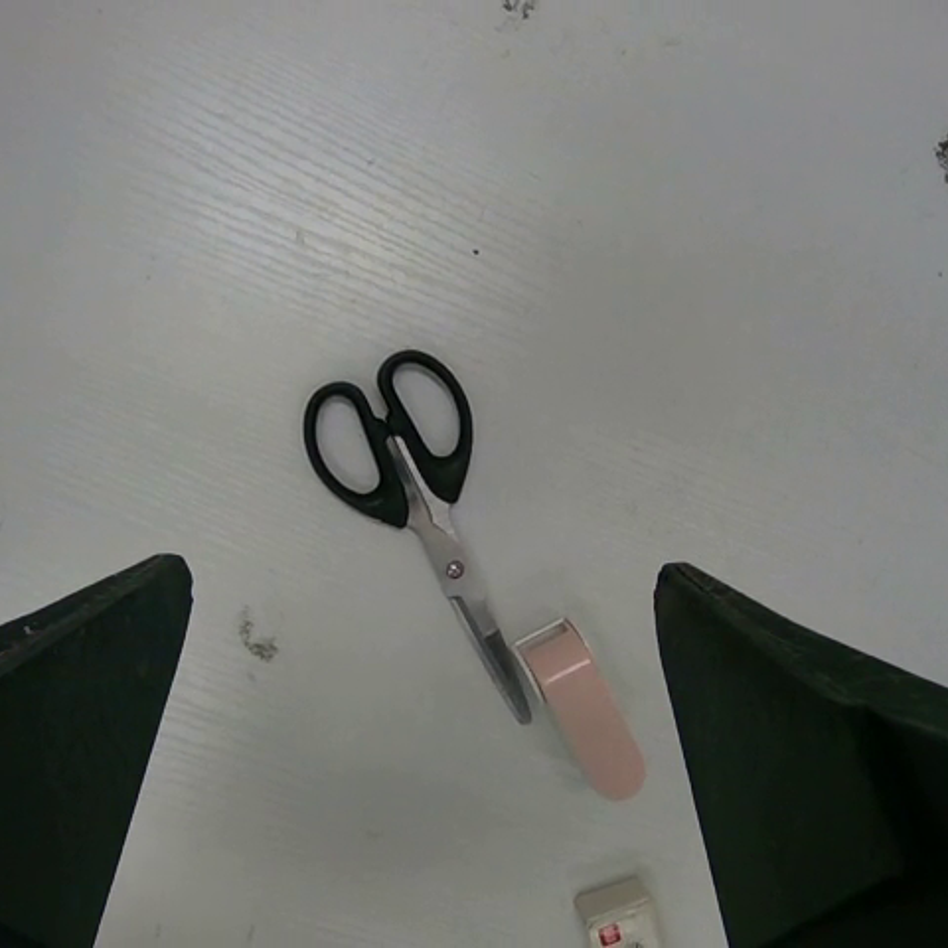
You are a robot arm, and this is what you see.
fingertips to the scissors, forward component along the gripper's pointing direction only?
10.8 cm
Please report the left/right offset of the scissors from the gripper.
0.6 cm left
